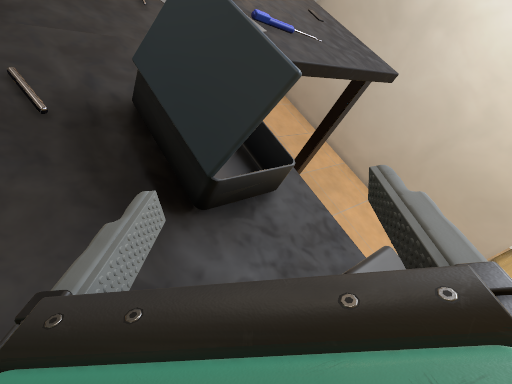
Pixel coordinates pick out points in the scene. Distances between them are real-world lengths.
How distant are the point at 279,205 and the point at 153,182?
14.8cm

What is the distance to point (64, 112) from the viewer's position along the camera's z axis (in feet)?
1.055

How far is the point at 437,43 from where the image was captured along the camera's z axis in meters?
1.542

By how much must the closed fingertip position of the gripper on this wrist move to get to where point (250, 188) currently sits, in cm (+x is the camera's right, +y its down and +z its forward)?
(-0.9, -0.5, 16.9)

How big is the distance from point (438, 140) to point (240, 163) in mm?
1594

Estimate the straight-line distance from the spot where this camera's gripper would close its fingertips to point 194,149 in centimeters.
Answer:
13.5

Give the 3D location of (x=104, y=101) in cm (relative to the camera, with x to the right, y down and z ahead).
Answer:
(-17.6, -10.5, 35.8)

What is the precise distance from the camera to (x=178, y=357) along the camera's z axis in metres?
0.064

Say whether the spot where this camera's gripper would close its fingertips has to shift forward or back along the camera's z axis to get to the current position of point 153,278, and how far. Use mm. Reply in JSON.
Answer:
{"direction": "forward", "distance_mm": 86}

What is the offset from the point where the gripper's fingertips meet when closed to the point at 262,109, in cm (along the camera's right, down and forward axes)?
(0.2, -6.6, 7.6)

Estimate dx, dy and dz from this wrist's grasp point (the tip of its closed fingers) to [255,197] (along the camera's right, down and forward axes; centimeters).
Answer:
(-0.3, 0.5, 19.9)

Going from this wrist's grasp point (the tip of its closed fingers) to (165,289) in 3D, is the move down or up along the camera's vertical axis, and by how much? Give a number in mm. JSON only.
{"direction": "down", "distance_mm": 24}

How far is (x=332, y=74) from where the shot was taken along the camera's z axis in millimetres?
851

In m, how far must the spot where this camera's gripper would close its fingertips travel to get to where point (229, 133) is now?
0.109

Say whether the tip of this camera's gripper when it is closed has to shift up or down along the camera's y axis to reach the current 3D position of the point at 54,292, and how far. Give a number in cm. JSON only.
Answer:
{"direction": "down", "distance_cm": 3.1}

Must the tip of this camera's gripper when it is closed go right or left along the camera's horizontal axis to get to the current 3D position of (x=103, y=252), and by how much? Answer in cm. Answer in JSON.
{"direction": "left", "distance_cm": 6.2}

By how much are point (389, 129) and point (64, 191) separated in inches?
72.29

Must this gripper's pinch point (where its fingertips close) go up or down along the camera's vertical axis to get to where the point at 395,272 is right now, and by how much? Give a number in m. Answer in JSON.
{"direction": "down", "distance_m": 0.018}

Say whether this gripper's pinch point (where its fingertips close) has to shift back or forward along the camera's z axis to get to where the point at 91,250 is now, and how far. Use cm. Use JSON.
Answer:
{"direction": "back", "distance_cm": 4.2}

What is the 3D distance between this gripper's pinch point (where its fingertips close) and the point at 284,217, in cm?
20.3
